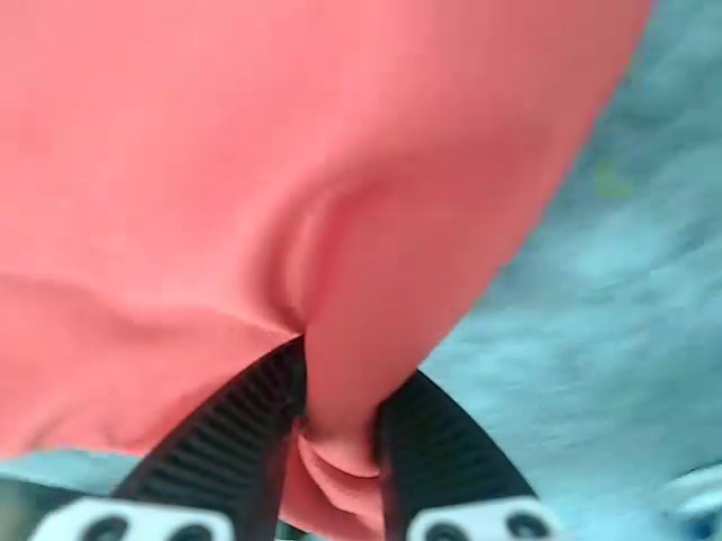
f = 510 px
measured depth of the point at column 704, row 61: 100 mm.
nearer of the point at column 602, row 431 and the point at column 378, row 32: The point at column 378, row 32.
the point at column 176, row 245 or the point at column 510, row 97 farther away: The point at column 176, row 245.
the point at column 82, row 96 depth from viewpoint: 110 mm.
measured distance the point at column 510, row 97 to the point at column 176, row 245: 90 mm.
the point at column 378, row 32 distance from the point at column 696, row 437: 186 mm.
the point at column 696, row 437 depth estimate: 190 mm.
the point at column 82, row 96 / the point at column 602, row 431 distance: 196 mm.
